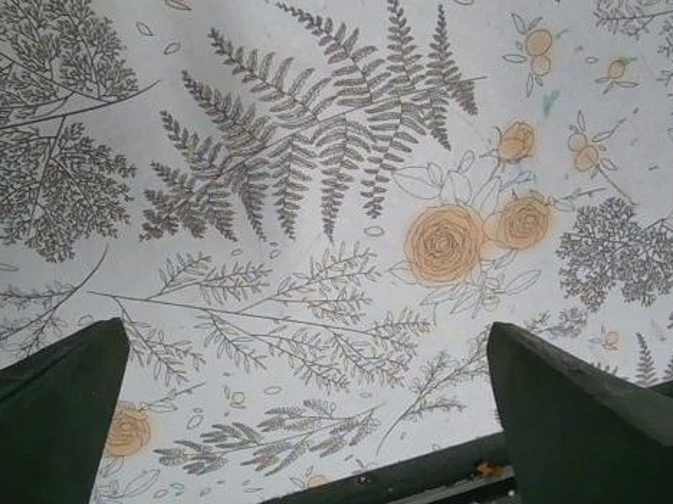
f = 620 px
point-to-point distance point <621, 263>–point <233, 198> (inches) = 8
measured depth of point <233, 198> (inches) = 10
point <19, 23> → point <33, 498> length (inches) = 8
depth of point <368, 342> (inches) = 12
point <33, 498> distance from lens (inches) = 4
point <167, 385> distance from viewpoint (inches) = 11
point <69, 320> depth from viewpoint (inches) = 10
